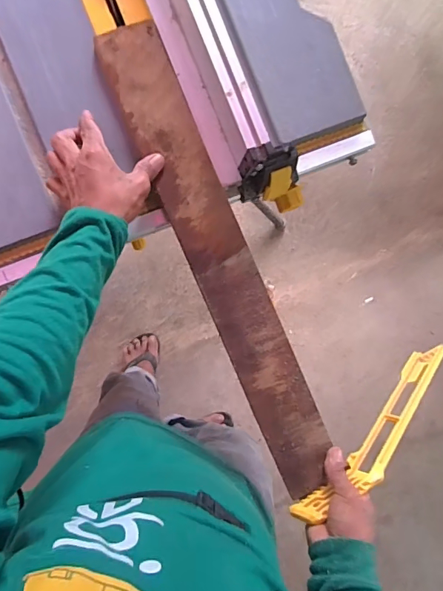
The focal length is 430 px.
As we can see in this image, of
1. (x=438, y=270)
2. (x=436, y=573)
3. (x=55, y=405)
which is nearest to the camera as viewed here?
(x=55, y=405)

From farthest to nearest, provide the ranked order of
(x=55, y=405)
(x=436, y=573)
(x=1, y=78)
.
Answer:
(x=436, y=573) → (x=1, y=78) → (x=55, y=405)

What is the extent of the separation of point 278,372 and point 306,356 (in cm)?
85.0

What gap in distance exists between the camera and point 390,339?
4.597 ft

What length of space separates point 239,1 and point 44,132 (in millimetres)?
323

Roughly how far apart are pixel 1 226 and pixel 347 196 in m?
1.20

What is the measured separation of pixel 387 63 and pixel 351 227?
60.9 centimetres

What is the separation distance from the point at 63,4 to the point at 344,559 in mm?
767

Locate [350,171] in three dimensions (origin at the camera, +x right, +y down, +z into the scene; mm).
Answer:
(437, -422, 1476)

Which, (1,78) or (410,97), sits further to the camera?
(410,97)

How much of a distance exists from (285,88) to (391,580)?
143.5 cm

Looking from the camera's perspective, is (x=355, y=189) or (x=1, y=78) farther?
(x=355, y=189)

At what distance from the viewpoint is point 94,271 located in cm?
43.9

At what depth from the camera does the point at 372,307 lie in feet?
4.72

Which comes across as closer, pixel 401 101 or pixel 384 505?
pixel 384 505

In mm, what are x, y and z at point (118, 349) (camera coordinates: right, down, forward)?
(-325, 173, 1378)

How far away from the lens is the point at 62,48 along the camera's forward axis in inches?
22.72

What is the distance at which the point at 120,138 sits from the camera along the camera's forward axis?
1.856 feet

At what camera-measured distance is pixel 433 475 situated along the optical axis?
52.78 inches

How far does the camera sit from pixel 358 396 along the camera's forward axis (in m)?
1.35

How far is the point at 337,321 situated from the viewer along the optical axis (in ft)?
4.68

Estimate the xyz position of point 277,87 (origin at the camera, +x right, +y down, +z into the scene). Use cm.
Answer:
(7.8, -29.1, 60.7)

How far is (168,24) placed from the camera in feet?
1.87
